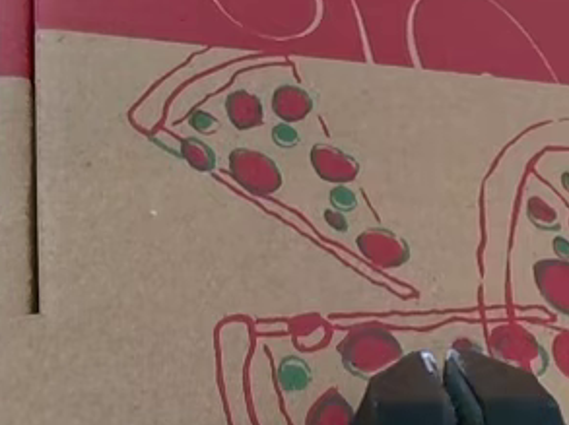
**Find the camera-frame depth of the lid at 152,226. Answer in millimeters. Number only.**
107

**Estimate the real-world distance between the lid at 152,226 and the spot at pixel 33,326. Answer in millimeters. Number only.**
21

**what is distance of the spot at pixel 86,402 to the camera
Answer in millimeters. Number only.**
91

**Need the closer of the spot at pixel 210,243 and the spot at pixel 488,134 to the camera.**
spot at pixel 210,243

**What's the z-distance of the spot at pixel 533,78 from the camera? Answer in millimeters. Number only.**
146

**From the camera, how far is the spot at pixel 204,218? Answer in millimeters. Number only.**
109

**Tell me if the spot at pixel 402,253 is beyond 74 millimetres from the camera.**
yep

